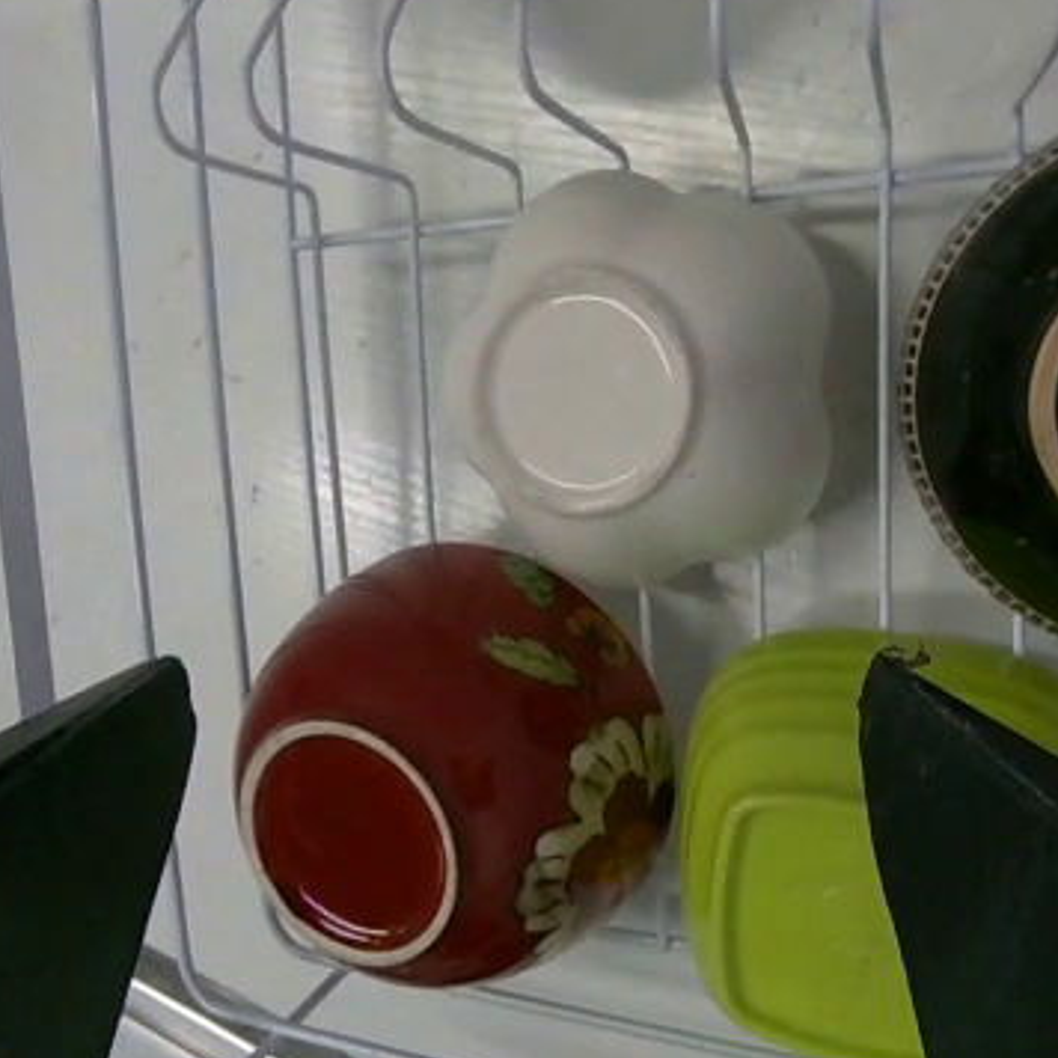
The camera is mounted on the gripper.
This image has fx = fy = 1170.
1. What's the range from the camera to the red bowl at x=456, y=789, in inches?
10.0 inches
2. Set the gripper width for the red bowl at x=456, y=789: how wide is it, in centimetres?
10.4 centimetres
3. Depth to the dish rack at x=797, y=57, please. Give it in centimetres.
28.1 centimetres
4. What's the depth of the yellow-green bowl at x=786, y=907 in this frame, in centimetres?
24.6 centimetres
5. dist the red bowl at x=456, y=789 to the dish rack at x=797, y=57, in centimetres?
19.0 centimetres
